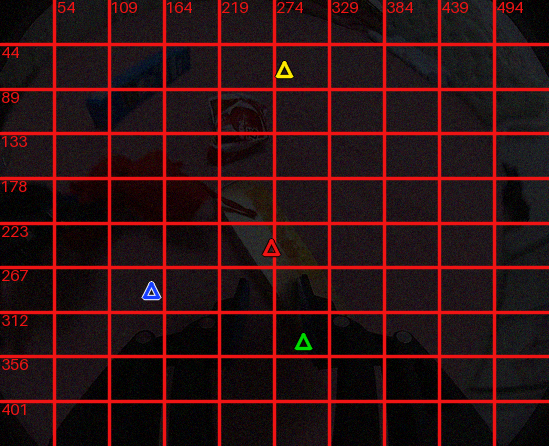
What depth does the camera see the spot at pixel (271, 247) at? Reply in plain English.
It's roughly 12.3 centimeters from the lens.
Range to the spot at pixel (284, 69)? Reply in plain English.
Somewhere near 27.8 centimeters.
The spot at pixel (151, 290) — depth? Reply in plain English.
13.0 centimeters or so.
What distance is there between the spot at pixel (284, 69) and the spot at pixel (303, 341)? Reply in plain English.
Looks like 37.8 centimeters.
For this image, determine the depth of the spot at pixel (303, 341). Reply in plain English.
Maybe 13.9 centimeters.
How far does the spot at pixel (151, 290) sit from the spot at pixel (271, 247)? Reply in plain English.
~9.4 centimeters
